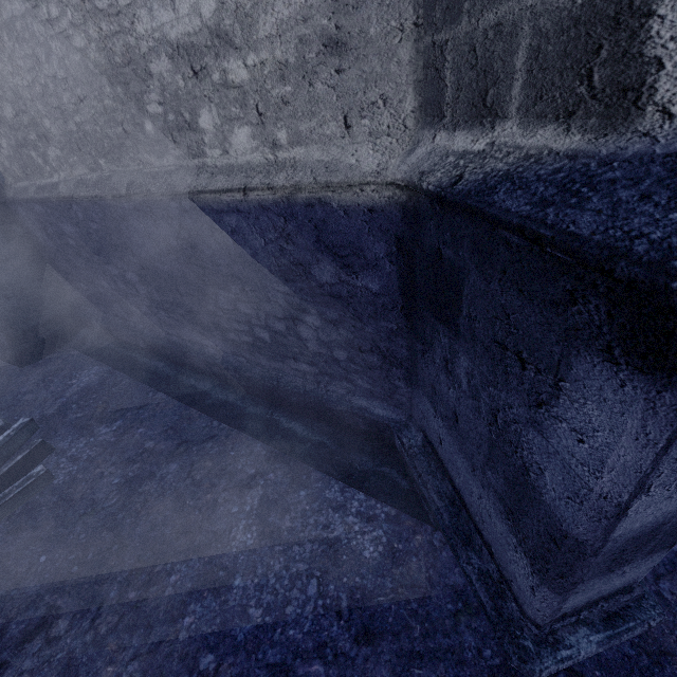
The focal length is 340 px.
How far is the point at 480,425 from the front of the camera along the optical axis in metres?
1.67

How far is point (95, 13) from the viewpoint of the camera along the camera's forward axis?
2.43m

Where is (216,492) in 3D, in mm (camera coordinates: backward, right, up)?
(-3193, -1153, -1452)

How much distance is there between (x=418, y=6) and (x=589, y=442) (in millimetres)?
1858

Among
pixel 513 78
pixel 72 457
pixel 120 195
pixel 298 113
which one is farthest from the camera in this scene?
pixel 72 457

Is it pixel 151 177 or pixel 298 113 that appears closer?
pixel 298 113

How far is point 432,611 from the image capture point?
7.38 feet

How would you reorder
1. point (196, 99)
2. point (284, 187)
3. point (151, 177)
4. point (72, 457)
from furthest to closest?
1. point (72, 457)
2. point (151, 177)
3. point (196, 99)
4. point (284, 187)

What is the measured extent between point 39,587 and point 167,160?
3.64m

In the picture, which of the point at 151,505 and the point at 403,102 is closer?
the point at 403,102

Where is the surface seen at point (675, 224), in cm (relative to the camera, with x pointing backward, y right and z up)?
(-66, 65, 22)

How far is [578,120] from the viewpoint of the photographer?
92 cm

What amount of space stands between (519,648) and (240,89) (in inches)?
138

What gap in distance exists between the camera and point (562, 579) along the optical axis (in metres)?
1.35

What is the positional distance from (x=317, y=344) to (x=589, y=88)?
2.40m

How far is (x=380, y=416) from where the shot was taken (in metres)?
3.08

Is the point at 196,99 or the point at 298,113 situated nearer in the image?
the point at 298,113

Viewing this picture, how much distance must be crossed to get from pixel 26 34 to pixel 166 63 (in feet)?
5.93

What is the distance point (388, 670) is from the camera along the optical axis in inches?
80.8

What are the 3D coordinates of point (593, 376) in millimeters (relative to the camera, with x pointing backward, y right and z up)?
(-931, 703, -103)

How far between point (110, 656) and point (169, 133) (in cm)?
381

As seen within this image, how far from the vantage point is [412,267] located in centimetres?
202

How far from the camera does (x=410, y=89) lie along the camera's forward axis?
1657mm
